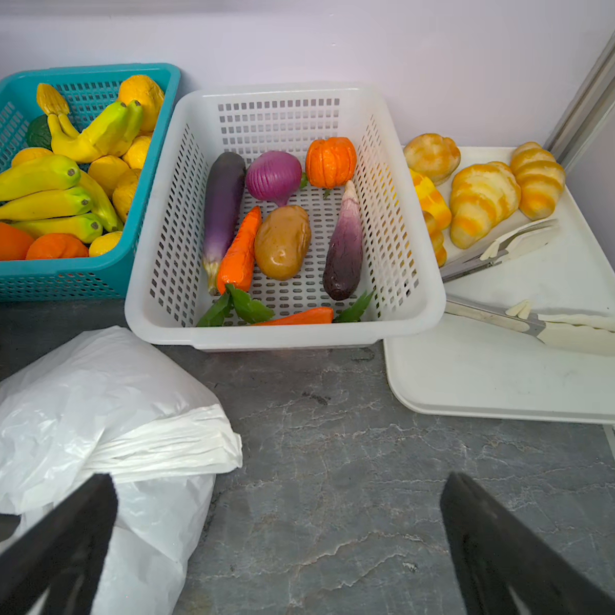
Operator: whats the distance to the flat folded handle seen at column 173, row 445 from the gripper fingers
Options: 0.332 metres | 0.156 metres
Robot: 0.156 metres
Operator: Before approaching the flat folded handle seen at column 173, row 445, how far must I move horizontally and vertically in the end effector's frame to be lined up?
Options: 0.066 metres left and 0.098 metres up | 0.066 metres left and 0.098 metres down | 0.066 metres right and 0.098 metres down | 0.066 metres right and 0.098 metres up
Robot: 0.066 metres left and 0.098 metres down
